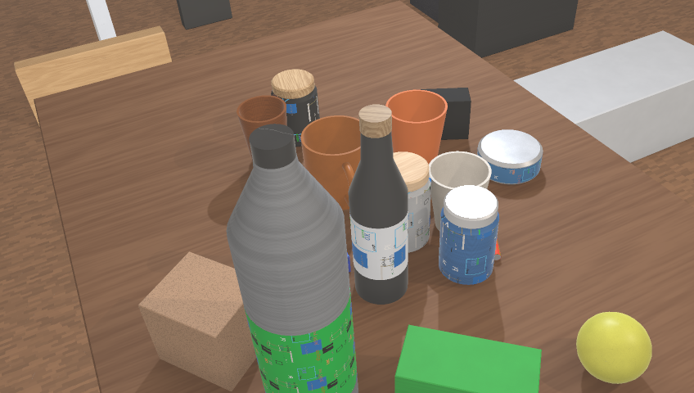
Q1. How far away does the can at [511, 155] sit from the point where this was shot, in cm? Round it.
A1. around 85 centimetres

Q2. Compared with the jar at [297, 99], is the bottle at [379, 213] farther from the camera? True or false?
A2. false

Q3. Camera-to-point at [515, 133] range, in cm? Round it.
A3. around 89 centimetres

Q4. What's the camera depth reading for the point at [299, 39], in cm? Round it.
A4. around 122 centimetres

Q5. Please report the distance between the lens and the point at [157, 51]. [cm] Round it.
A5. around 254 centimetres

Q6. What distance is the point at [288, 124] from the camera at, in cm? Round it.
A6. around 93 centimetres

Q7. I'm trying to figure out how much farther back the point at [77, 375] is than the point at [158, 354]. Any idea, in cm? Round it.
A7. around 96 centimetres

